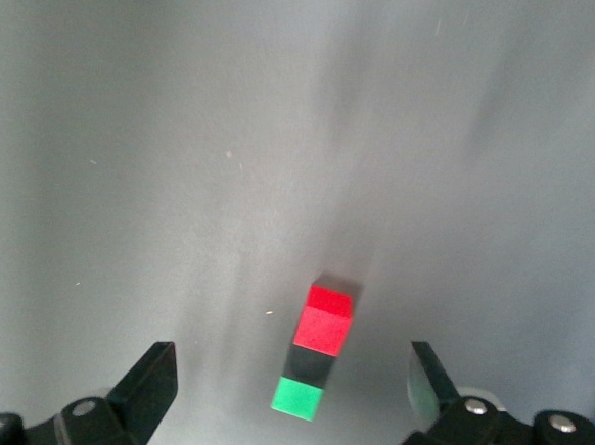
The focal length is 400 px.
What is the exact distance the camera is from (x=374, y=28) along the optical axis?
0.815 feet

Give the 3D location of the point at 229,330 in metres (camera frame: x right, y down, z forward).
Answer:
(-0.058, 0.092, 0.342)

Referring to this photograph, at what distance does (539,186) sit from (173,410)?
1.219 ft

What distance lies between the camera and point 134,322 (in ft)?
1.151

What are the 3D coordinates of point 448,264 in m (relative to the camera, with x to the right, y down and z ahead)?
(0.115, 0.032, 0.298)

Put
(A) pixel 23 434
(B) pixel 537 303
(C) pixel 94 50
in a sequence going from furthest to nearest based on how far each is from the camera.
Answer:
(B) pixel 537 303, (C) pixel 94 50, (A) pixel 23 434

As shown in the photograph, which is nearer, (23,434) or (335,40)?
(23,434)

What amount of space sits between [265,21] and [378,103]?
0.300ft

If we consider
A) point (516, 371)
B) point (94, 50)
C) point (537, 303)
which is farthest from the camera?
point (516, 371)

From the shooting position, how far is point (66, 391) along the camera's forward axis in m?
0.389

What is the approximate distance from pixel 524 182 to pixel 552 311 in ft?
0.364

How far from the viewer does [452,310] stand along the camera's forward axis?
1.021ft

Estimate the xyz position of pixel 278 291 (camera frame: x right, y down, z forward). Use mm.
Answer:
(-15, 56, 323)

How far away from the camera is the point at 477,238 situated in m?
0.288

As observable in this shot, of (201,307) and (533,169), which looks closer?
(533,169)

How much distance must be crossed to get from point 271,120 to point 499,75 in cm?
15.3

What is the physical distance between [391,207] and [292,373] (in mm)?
169

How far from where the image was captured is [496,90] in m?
0.252

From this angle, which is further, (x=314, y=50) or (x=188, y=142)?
(x=188, y=142)

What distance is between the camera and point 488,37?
242 millimetres

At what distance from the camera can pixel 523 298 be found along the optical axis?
0.301m

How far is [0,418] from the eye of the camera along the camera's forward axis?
102 millimetres

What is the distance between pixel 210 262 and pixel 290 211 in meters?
0.080
